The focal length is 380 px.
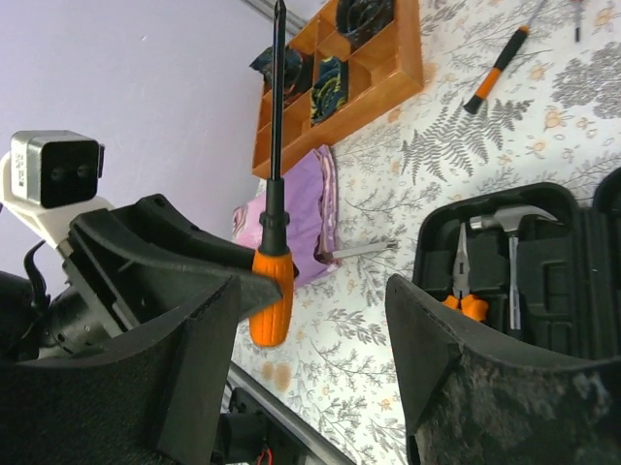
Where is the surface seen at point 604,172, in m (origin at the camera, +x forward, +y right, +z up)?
(0.299, 0.231, 0.051)

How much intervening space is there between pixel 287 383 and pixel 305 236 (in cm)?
20.8

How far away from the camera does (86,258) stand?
219mm

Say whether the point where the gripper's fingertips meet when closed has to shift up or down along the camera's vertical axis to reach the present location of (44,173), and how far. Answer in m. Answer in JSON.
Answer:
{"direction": "up", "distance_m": 0.055}

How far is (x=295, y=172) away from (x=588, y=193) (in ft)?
1.349

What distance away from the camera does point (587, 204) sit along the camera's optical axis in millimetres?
302

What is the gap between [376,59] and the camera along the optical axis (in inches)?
21.41

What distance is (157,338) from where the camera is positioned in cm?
8.3

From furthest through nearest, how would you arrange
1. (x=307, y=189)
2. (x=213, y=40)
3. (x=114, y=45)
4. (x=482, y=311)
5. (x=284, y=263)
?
1. (x=213, y=40)
2. (x=114, y=45)
3. (x=307, y=189)
4. (x=482, y=311)
5. (x=284, y=263)

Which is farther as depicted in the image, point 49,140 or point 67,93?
point 67,93

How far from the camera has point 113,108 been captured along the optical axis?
0.654m

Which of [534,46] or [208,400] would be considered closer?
[208,400]

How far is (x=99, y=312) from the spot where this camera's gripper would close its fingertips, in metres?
0.141

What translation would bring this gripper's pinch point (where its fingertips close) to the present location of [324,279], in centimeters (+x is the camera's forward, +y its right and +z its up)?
(38.2, 1.6, -4.1)

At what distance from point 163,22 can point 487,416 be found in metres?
0.814

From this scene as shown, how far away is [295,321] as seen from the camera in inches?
21.95

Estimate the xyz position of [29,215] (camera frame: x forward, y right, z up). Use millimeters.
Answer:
(216, -164, 12)

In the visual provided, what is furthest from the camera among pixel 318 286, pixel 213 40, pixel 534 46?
pixel 213 40

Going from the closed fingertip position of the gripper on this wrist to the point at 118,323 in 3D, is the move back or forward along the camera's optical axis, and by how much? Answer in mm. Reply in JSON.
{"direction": "forward", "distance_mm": 65}

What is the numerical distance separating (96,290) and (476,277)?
289 mm

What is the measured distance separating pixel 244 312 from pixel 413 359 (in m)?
0.124

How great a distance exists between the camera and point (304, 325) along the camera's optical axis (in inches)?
21.20

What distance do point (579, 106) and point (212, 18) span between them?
67.5cm

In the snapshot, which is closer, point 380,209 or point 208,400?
point 208,400

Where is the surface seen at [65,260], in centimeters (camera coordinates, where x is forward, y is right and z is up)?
(21.2, -14.0, -1.3)

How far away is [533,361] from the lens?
65 mm

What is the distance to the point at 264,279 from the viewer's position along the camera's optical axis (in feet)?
0.673
